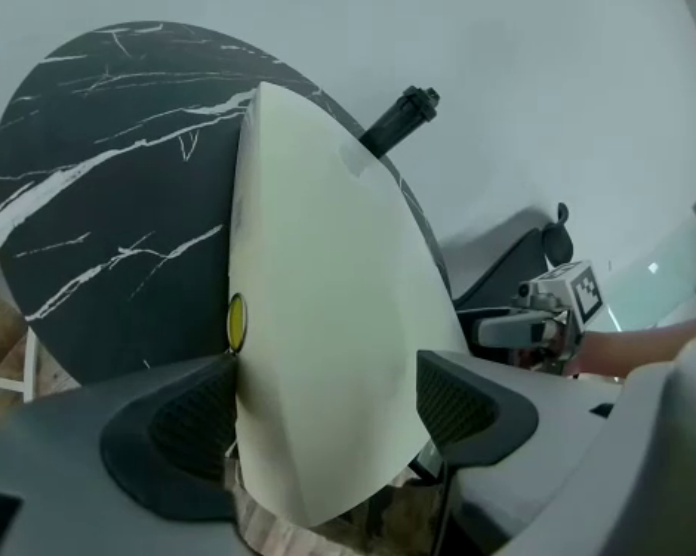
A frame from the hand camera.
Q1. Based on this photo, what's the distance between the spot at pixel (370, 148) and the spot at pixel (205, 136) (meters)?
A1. around 0.40 m

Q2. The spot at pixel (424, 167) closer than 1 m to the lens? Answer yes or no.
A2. yes

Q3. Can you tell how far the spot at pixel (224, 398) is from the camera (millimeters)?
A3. around 87 mm

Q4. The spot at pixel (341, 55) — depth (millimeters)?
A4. around 551 mm

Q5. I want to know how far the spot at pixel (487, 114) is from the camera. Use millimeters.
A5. around 635 mm

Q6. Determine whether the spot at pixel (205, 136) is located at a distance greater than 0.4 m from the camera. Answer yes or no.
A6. no

